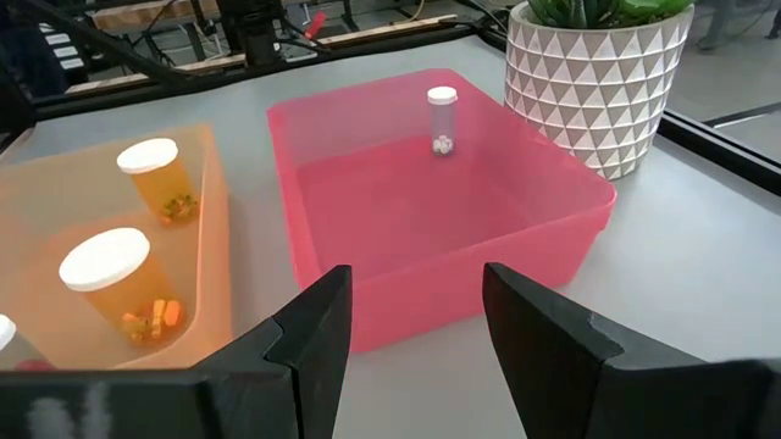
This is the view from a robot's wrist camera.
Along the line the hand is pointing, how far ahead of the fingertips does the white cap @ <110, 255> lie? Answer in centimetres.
10.8 centimetres

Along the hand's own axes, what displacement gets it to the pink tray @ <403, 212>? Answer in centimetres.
0.2 centimetres to the right; 5.8 centimetres down; 21.4 centimetres forward

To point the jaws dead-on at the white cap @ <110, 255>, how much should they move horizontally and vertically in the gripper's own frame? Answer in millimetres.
171 millimetres to the left; 46 millimetres down

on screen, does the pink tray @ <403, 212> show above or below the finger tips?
Above

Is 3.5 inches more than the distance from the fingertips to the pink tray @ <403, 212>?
No

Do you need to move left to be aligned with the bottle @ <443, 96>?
No

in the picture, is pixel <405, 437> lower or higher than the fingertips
Lower

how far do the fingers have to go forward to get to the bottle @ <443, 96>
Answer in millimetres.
275 millimetres

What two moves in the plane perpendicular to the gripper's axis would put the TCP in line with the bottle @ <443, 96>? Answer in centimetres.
3.9 centimetres to the right; 3.0 centimetres up

